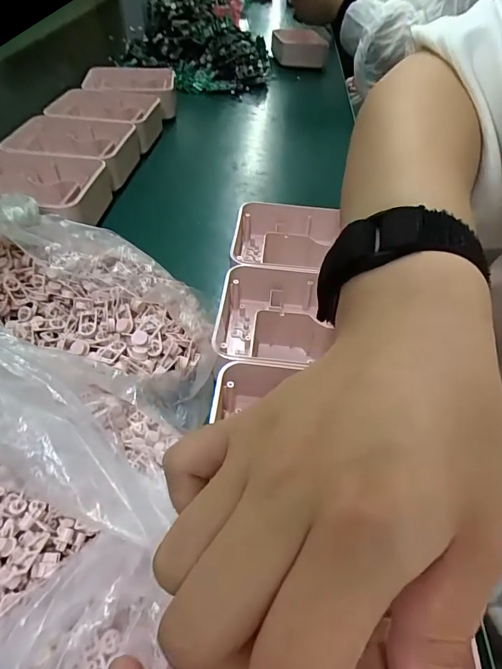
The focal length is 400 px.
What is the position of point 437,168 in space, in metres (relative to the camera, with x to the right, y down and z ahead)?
(0.100, -0.089, 0.217)

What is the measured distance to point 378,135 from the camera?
0.215 meters

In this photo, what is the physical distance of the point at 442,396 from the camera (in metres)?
0.106

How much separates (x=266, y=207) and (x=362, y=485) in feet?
1.093

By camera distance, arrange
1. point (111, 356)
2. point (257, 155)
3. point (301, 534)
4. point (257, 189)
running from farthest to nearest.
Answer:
1. point (257, 155)
2. point (257, 189)
3. point (111, 356)
4. point (301, 534)

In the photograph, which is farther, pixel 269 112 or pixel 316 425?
pixel 269 112

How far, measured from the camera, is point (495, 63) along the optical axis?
0.195m

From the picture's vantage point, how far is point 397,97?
205 millimetres

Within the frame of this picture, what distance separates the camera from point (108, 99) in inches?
20.71

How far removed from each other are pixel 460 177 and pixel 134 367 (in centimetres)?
22.2

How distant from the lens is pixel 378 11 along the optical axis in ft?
2.049

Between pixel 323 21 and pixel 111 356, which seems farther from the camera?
pixel 323 21

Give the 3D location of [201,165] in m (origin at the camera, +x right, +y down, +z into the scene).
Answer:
(-0.064, -0.219, 0.522)

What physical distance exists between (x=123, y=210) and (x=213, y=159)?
5.43 inches

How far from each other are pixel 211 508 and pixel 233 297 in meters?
0.234

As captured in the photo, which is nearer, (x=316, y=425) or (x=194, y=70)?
(x=316, y=425)

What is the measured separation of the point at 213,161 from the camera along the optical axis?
0.524 meters

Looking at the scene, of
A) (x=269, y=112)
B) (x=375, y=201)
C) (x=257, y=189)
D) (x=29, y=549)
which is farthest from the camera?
(x=269, y=112)

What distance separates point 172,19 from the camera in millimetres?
709

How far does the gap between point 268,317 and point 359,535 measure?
216 millimetres

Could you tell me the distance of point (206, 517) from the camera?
0.107m

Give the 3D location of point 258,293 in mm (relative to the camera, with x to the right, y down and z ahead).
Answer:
(7, -35, 341)

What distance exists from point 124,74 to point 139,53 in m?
0.218
